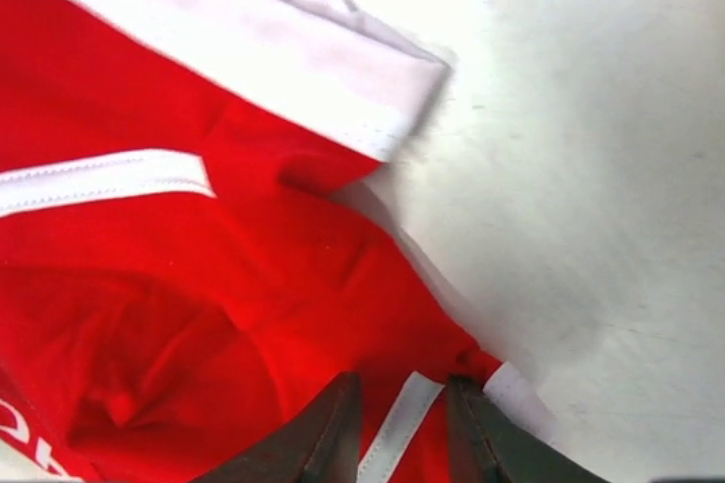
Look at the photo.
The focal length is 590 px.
How long is a straight line from the fingertips to the red fabric at [159, 314] (millimeters)? Return JSON.
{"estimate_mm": 69}
